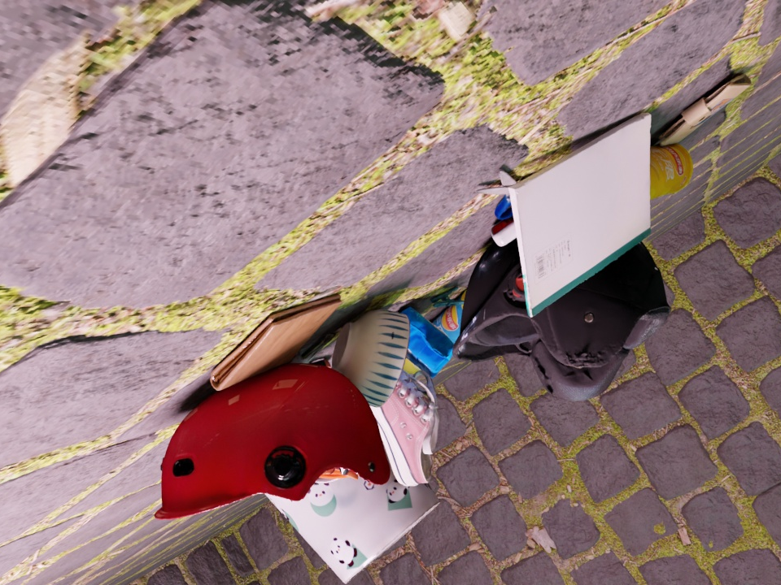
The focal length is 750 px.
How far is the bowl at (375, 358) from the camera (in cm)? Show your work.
Edge pixels: (374, 310), (374, 406)
Real size ≈ 11.4 cm
Size in pixels = 406 - 310 = 96 px
Depth = focal length · real size / size in pixels = 750 · 11.4 / 96 = 89.1 cm
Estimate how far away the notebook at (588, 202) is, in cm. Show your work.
Edge pixels: (650, 115), (531, 314)
Real size ≈ 24.6 cm
Size in pixels = √((650 - 531)² + (314 - 115)²) = 232 px
Depth = focal length · real size / size in pixels = 750 · 24.6 / 232 = 79.5 cm
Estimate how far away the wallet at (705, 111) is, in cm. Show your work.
Edge pixels: (657, 145), (746, 74)
Real size ≈ 14.3 cm
Size in pixels = √((746 - 657)² + (145 - 74)²) = 114 px
Depth = focal length · real size / size in pixels = 750 · 14.3 / 114 = 94.1 cm
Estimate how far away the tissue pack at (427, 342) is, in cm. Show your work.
Edge pixels: (401, 311), (451, 353)
Real size ≈ 9.3 cm
Size in pixels = √((451 - 401)² + (353 - 311)²) = 65 px
Depth = focal length · real size / size in pixels = 750 · 9.3 / 65 = 107.3 cm
